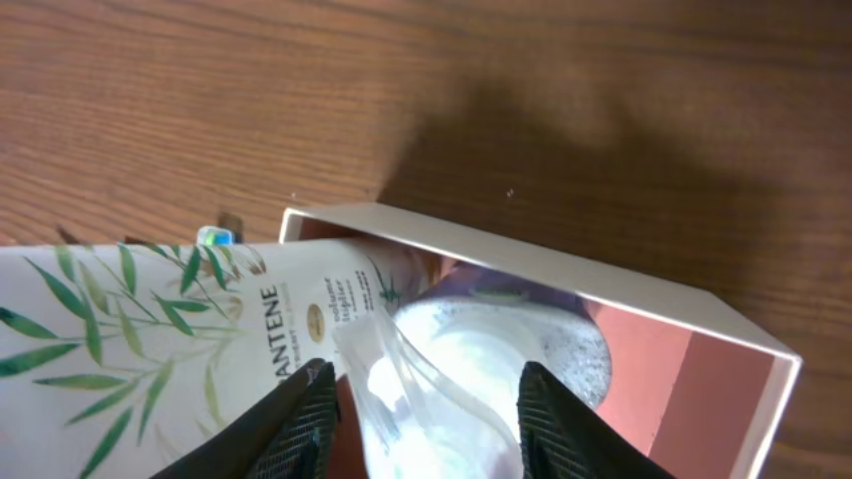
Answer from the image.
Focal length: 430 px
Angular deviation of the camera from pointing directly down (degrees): 19
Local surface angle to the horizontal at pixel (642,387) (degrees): 1
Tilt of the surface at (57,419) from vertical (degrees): 11
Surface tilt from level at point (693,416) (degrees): 88
